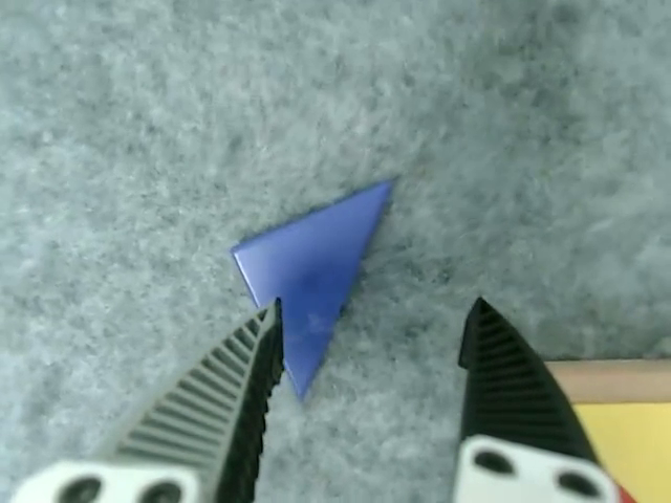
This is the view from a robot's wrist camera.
lens-to-dark-blue triangle @ (312, 267) distance: 132 mm
distance camera to pixel (200, 396): 90 mm
greater camera distance (pixel (484, 363), pixel (37, 447)): pixel (37, 447)
est. distance pixel (484, 363) to the dark-blue triangle @ (312, 267): 52 mm
camera depth of pixel (154, 345): 141 mm
closer to camera (pixel (584, 460) vs pixel (264, 126)): pixel (584, 460)
pixel (543, 135) ↔ pixel (37, 447) distance: 178 mm
pixel (543, 135) distance from lens: 138 mm
